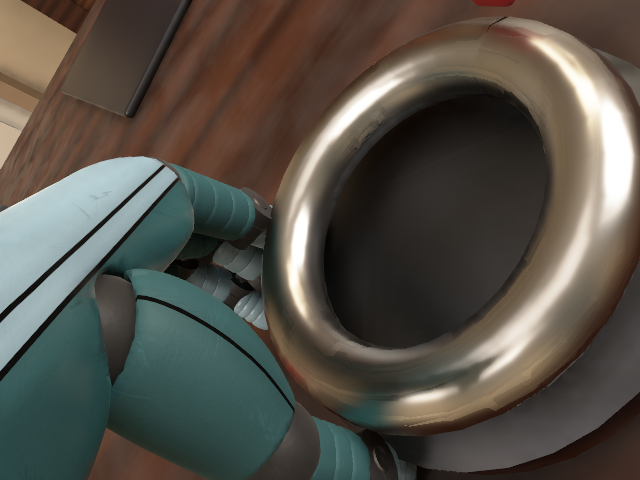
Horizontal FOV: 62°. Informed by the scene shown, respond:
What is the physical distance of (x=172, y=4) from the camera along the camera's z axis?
394mm

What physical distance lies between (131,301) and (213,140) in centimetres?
21.7

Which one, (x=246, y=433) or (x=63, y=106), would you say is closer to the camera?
(x=246, y=433)

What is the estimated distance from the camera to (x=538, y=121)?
10.6 centimetres

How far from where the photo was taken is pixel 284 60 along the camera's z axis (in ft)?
0.858

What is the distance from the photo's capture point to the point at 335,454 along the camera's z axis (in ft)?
0.337

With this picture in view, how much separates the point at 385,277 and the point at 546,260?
0.184ft

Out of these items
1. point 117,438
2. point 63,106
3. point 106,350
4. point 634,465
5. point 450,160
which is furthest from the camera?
point 63,106

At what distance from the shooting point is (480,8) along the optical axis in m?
0.179

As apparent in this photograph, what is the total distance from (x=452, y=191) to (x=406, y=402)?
2.31 inches

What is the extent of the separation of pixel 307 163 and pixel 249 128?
0.119m

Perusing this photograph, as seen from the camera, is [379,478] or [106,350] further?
[379,478]

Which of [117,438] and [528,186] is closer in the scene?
[528,186]

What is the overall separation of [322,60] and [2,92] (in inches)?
89.71

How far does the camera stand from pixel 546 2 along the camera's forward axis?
160 mm

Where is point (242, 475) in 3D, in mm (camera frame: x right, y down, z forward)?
(-13, 39, 88)

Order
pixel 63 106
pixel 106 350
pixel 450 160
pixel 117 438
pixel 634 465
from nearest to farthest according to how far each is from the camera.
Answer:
pixel 106 350
pixel 634 465
pixel 450 160
pixel 117 438
pixel 63 106

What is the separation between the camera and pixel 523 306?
91 millimetres

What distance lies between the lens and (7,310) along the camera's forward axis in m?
0.063

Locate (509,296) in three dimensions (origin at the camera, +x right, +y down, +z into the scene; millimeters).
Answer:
(33, 10, 94)

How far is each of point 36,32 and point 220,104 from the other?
229.1 cm

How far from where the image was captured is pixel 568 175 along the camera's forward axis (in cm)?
9.4

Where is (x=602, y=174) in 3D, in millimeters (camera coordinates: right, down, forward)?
(48, -11, 90)
